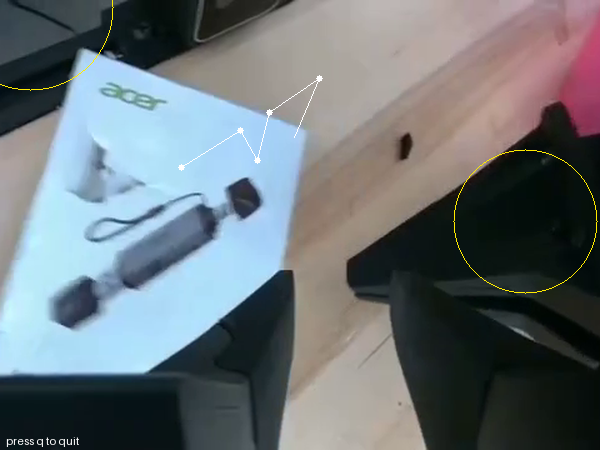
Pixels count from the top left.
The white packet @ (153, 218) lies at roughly 14.5 centimeters from the camera.
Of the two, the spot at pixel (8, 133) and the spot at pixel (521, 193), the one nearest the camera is the spot at pixel (521, 193).
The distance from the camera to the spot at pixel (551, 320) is 12.0 centimeters.
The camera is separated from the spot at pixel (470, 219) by 12.2 centimeters.
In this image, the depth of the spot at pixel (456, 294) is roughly 12.3 centimeters.
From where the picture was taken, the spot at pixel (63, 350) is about 13.0 centimeters away.
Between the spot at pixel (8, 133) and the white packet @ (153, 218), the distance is 5.4 centimeters.
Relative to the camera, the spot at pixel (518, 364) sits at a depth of 5.9 centimeters.
